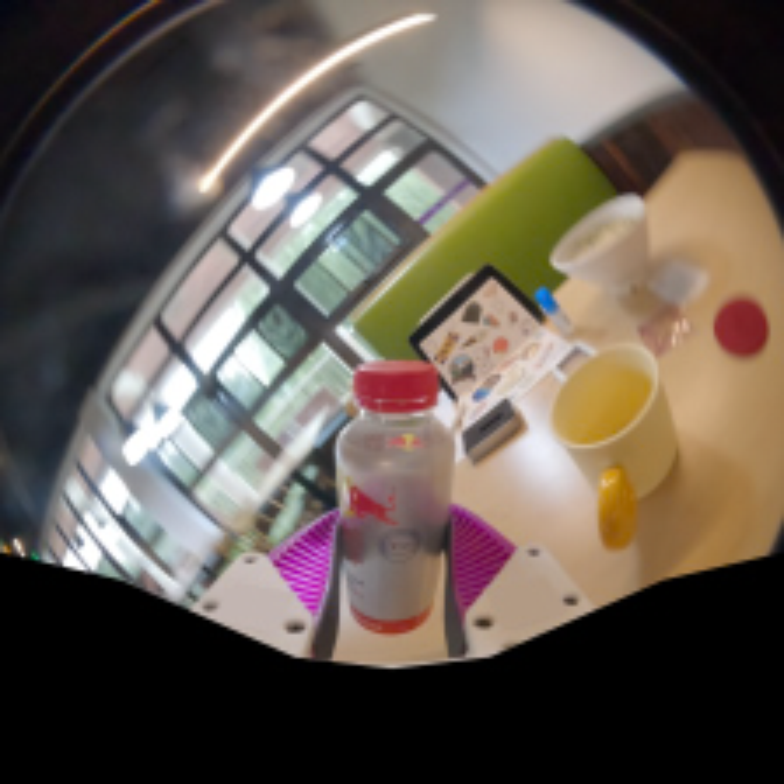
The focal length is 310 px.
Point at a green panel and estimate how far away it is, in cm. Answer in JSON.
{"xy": [509, 225], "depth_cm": 96.6}
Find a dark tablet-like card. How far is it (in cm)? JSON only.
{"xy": [477, 334], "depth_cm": 58.6}
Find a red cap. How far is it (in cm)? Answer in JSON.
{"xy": [400, 390], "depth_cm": 10.0}
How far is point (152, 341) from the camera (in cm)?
266.2
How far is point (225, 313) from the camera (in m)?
2.745
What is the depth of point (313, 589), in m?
0.075
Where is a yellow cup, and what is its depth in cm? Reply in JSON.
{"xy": [614, 418], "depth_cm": 20.1}
